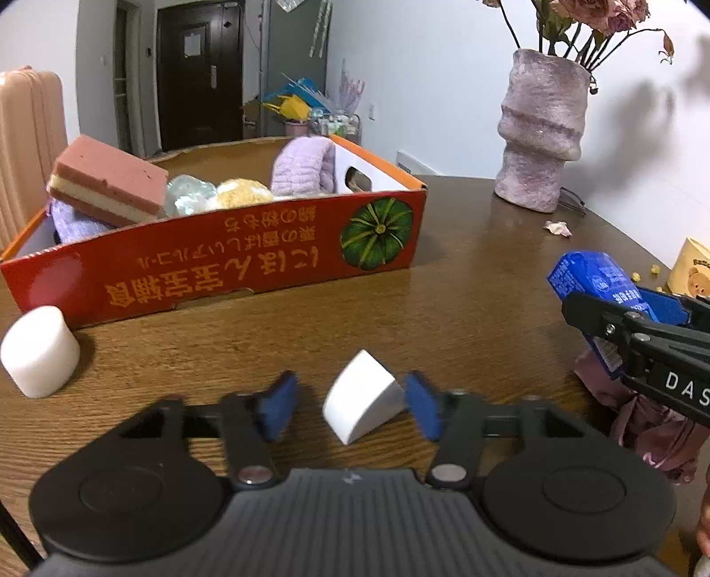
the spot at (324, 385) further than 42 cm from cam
no
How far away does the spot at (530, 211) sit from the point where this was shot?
44.2 cm
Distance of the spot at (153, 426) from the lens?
8.0 cm
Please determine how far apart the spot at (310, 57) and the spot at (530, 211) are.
269.9 cm
